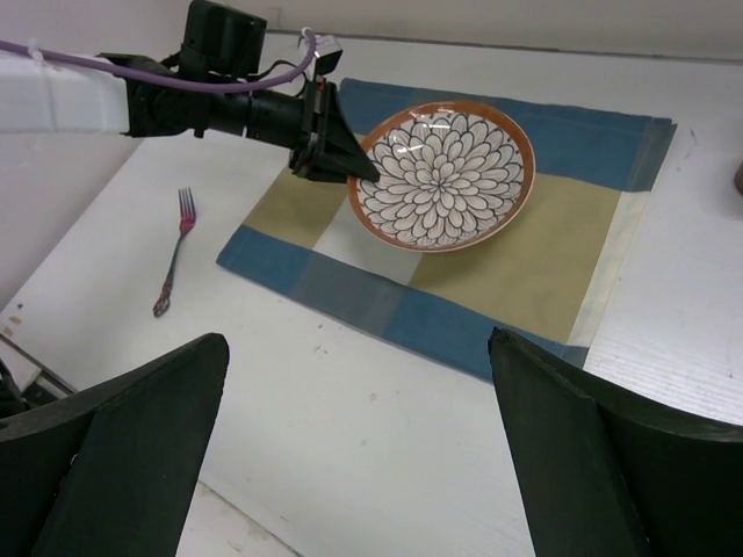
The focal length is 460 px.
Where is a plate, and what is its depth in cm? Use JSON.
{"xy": [455, 161], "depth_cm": 53.7}
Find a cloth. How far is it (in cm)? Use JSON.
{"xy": [540, 279], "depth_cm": 48.0}
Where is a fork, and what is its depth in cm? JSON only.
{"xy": [187, 225], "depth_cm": 68.0}
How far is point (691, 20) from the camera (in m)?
0.547
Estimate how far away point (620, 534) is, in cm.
7.2
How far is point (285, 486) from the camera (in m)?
0.459
